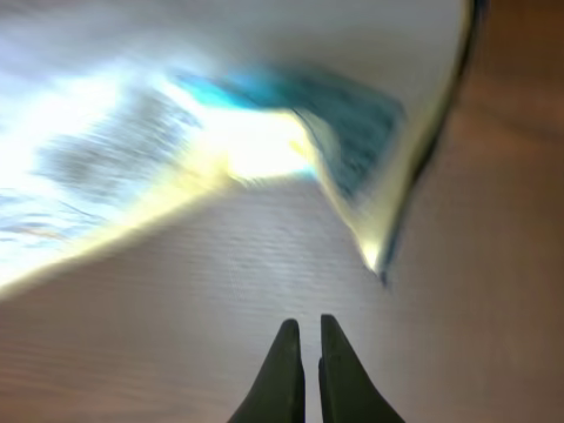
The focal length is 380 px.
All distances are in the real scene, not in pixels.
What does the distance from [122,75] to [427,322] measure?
0.177m

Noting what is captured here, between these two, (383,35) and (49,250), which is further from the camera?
(49,250)

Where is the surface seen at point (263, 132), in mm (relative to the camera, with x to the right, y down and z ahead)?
(-7, -32, 153)

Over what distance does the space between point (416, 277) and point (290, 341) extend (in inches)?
4.53

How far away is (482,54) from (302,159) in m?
0.075

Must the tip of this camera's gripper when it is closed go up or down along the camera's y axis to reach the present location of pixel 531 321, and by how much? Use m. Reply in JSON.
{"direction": "down", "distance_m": 0.019}

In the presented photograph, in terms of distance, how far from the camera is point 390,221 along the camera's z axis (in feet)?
0.539

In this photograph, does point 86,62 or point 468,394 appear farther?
point 468,394

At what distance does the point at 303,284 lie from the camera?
186 millimetres

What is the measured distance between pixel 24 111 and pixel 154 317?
0.116 meters

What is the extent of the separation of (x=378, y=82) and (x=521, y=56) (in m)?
0.050

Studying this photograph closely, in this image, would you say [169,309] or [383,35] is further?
[169,309]

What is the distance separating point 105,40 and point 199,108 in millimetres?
41

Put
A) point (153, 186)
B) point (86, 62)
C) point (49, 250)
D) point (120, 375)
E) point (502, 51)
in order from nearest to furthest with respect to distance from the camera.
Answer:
point (502, 51)
point (86, 62)
point (153, 186)
point (49, 250)
point (120, 375)

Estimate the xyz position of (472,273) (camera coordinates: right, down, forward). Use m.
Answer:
(0.088, 0.028, 0.171)

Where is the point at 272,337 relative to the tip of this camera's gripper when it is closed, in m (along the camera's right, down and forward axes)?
(-0.009, 0.033, 0.110)

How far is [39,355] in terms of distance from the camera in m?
0.233

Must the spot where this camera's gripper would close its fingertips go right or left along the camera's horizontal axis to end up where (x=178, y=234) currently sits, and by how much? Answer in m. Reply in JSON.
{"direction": "left", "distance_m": 0.053}

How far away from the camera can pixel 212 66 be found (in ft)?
0.471

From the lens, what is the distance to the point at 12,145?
0.170 m

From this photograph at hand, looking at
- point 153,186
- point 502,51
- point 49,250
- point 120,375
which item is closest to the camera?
point 502,51

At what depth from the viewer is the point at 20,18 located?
0.473 ft

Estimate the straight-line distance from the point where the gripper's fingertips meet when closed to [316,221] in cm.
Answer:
8.1

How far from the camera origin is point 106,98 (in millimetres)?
154

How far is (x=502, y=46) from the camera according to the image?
12.8cm

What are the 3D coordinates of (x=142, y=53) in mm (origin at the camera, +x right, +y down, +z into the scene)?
(-52, -59, 145)

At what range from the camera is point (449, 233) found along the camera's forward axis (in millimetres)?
164
